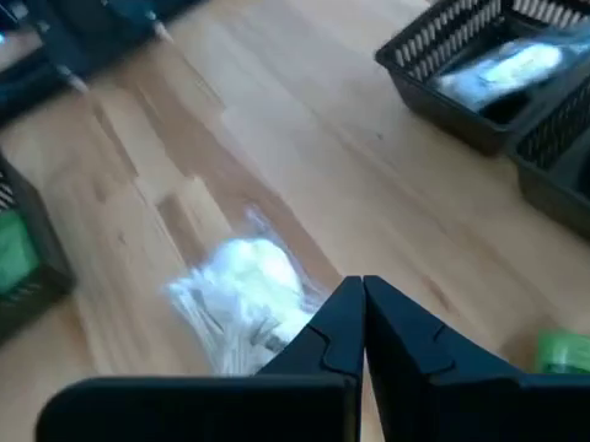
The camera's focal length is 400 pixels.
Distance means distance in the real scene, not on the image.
distance from the point at (232,332) to the point at (514,32) is roughly 12.7 inches
Of the point at (476,278) and the point at (514,32), the shallower in depth is the point at (476,278).
Of the point at (193,242) and the point at (446,197), the lower depth value goes to the point at (446,197).
The distance from the camera to the point at (232,332) is 9.2 inches.
The camera's distance to the point at (51,64) comes out to 17.7 inches.
The estimated distance from the point at (446,197) to the point at (476,278) is 2.4 inches.
The depth of the point at (172,252) is 12.5 inches.
